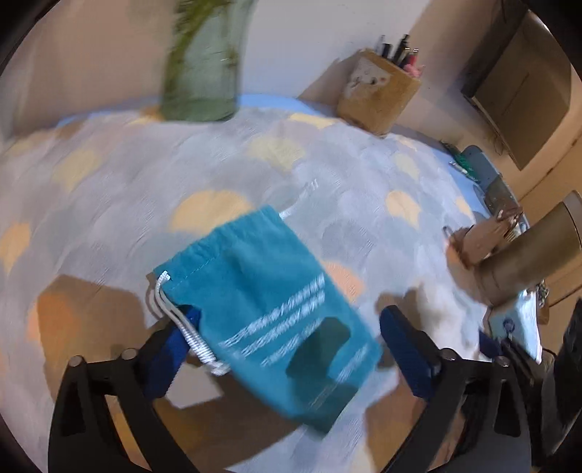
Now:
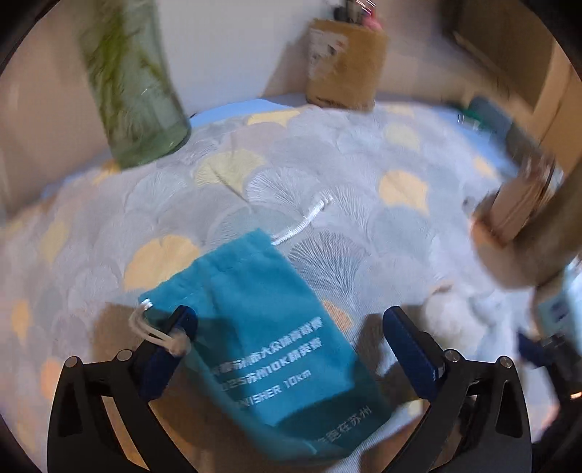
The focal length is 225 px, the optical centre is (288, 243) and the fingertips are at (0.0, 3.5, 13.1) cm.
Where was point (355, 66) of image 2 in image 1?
[387, 100]
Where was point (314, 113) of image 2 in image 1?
[344, 127]
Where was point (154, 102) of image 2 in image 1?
[219, 71]
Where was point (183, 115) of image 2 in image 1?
[236, 92]
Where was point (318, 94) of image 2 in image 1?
[350, 112]
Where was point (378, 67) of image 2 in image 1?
[404, 105]
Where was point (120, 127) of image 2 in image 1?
[179, 80]
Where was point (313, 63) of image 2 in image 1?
[352, 84]
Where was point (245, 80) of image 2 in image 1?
[290, 80]
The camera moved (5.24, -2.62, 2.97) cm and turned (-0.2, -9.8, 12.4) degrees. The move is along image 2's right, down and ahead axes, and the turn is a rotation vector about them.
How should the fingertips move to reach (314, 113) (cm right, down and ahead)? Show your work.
In image 1: (344, 127)
Lens distortion: large, but it has little effect on this depth
Without the rotation = (344, 127) rotated by (0.2, 9.8, -12.4) degrees = (358, 106)
Disparity in x = 358 - 314 = 44 px
Pixels from centre = 358 - 288 = 70 px
Depth = (focal length × move right - pixels from centre × move ahead) / disparity = (225 × 5.24 - 70 × 2.97) / 44 = (1179 - 207.9) / 44 = 971.1 / 44 = 22.1 cm
Right of the camera ≈ 2.9 cm
Down from the camera ≈ -14.6 cm
From the fingertips = (right, down, depth) - fingertips = (2.9, -14.6, 22.1) - (0.0, 3.5, 13.1) = (2.9, -18.1, 9.0) cm
Between the fingers? no
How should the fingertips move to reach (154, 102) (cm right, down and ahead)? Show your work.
In image 1: (219, 71)
Lens distortion: too large to triangulate
Estimated depth ≈ 15.6 cm
Right of the camera ≈ -13.0 cm
Down from the camera ≈ -13.7 cm
From the fingertips = (right, down, depth) - fingertips = (-13.0, -13.7, 15.6) - (0.0, 3.5, 13.1) = (-13.0, -17.2, 2.5) cm
Between the fingers? no
